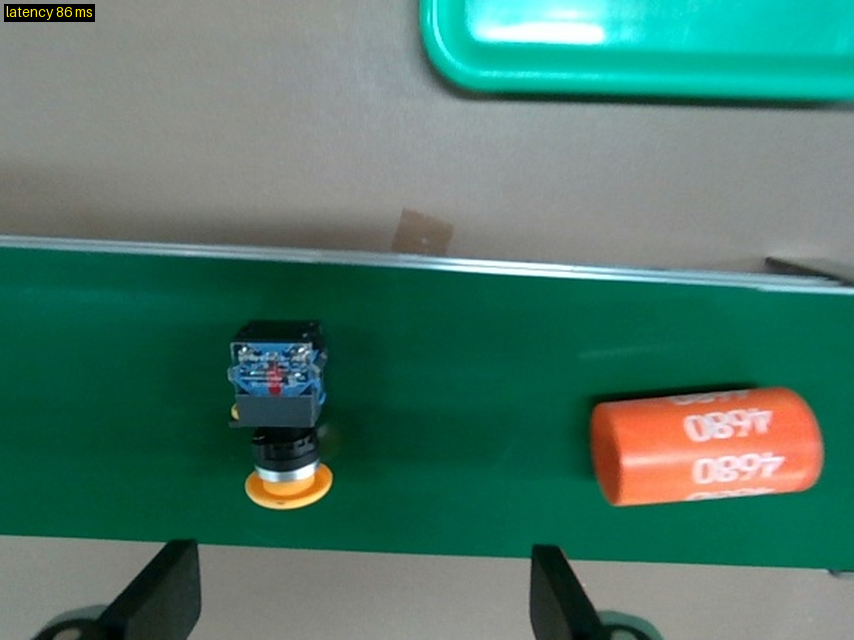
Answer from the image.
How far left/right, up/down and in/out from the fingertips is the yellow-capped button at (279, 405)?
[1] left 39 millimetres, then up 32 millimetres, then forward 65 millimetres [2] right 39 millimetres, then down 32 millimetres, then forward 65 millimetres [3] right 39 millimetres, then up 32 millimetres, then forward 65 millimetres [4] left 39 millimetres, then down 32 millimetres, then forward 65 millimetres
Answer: 1
